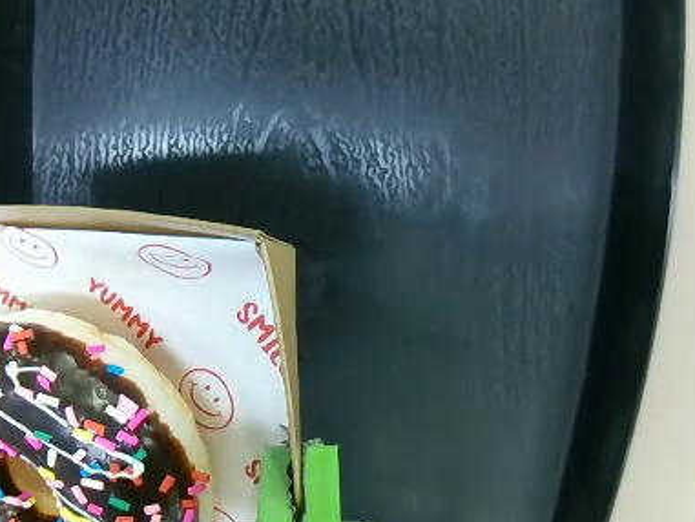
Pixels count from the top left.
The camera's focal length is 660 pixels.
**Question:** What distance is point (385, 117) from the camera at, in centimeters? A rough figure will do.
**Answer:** 26 cm

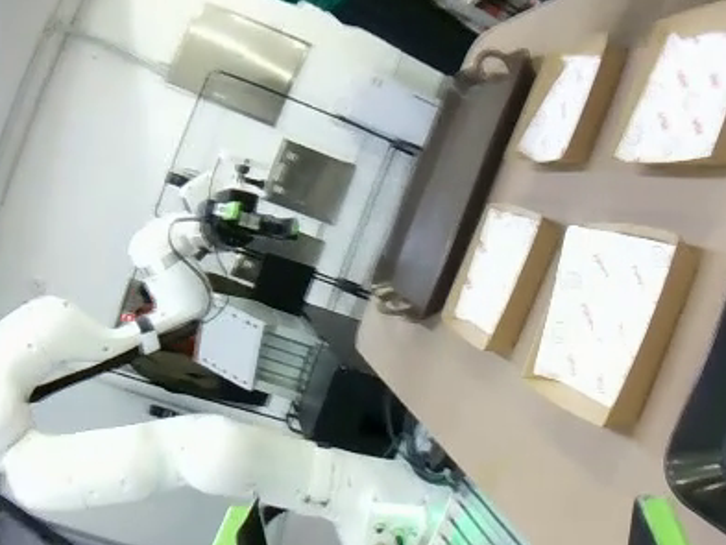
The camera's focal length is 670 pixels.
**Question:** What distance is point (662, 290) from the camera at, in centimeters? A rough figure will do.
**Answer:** 43 cm

